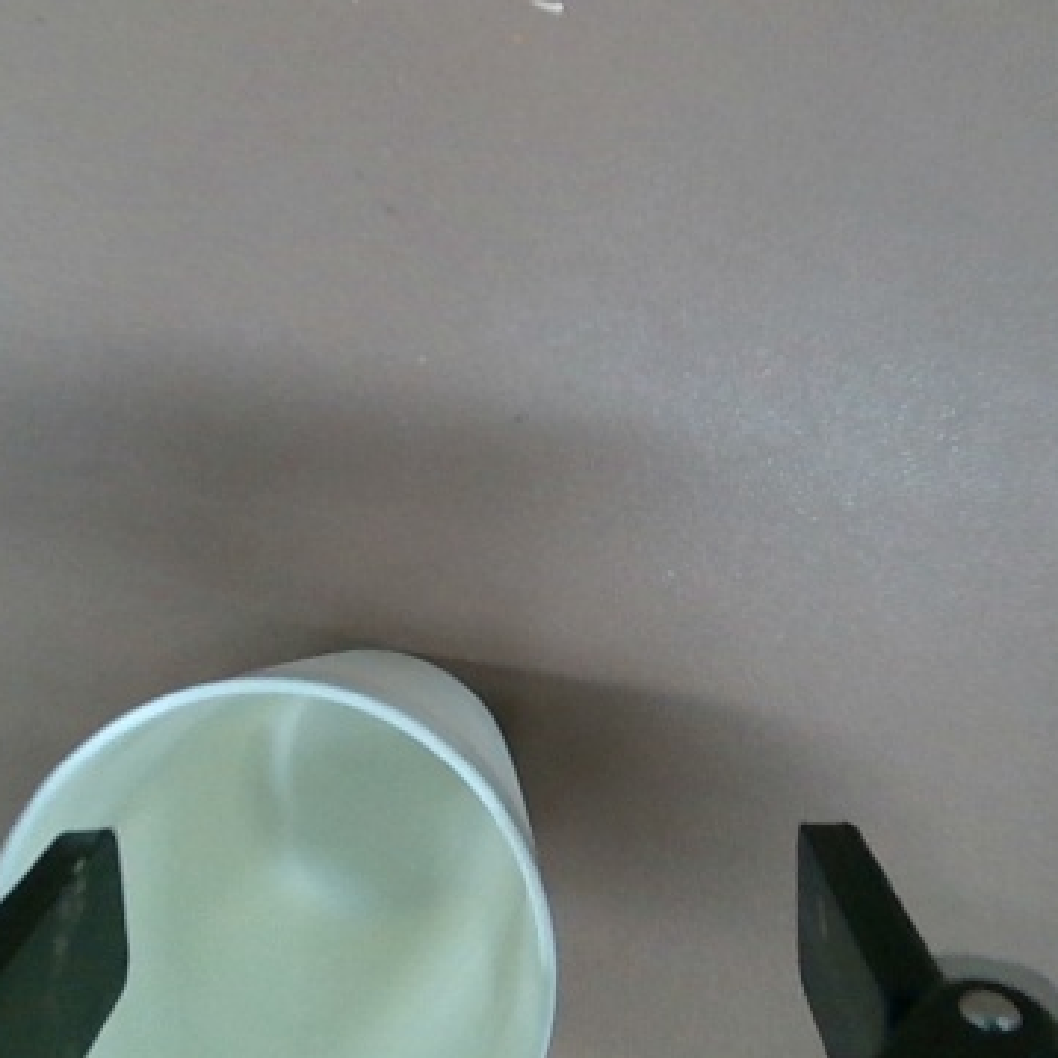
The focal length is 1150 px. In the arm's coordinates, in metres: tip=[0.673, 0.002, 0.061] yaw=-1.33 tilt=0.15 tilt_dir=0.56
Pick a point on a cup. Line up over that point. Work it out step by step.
Cup: pixel (341, 938)
Going straight down, the gripper lands at: (486, 763)
Error right in the picture ≈ -0.028 m
Error up in the picture ≈ -0.036 m
Picture right, in the arm's axes = (cos(yaw), sin(yaw)) = (cos(-1.33), sin(-1.33)) = (0.238, -0.971)
Picture up, in the arm's axes = (-sin(yaw), cos(yaw)) = (0.971, 0.238)
Move = error right × picture right + error up × picture up = -0.028 × (0.238, -0.971) + (-0.036) × (0.971, 0.238) = (-0.042, 0.019) m
Target = tip + move = (0.673, 0.002) + (-0.042, 0.019) = (0.631, 0.021) m
Distance to move = √((-0.042)² + 0.019²) = 0.046 m
Lined up before the move (within 0.02 m)? 0.046 ≥ 0.02, so no
